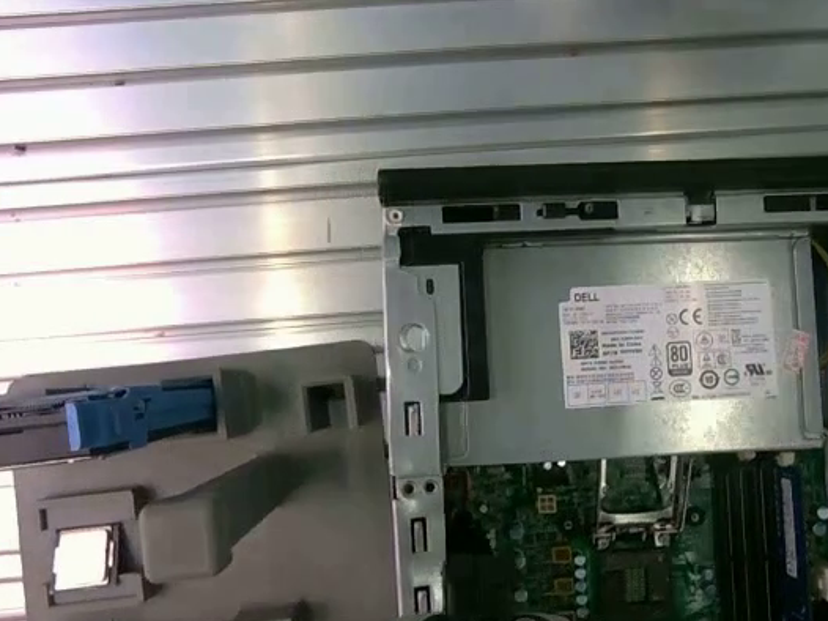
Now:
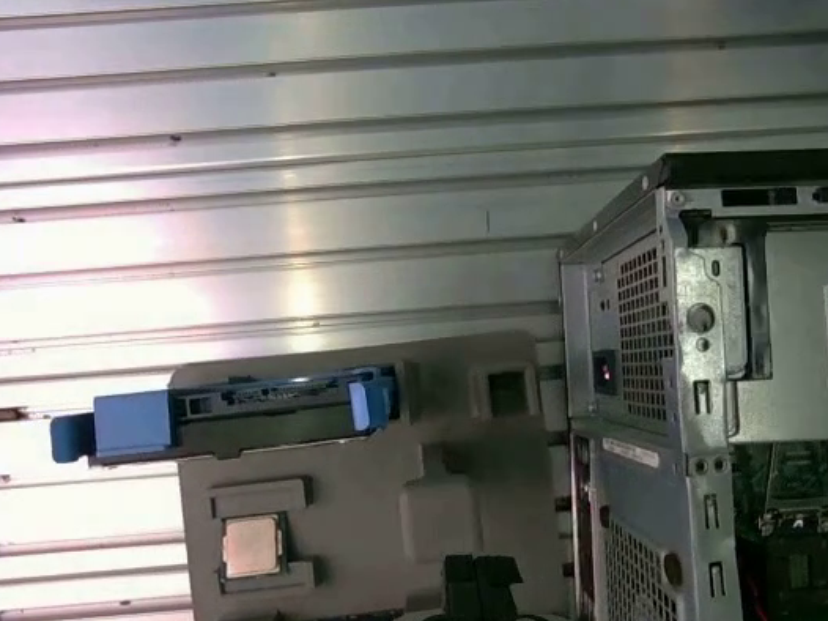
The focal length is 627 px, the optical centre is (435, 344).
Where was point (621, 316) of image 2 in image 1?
hidden
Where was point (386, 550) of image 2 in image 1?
hidden
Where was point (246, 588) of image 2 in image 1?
[75, 600]
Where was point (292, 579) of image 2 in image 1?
[121, 591]
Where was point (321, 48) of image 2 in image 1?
[165, 57]
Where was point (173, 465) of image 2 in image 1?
[12, 476]
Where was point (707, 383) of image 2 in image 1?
[418, 404]
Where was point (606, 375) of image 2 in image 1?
hidden
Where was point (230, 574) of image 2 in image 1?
[58, 586]
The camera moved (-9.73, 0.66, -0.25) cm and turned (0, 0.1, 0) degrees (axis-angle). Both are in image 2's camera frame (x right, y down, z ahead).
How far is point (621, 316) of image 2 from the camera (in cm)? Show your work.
In image 1: hidden, so can't triangulate
Depth by eye ≈ 31.2 cm
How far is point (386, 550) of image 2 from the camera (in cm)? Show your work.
In image 1: hidden, so can't triangulate
Depth by eye ≈ 36.6 cm
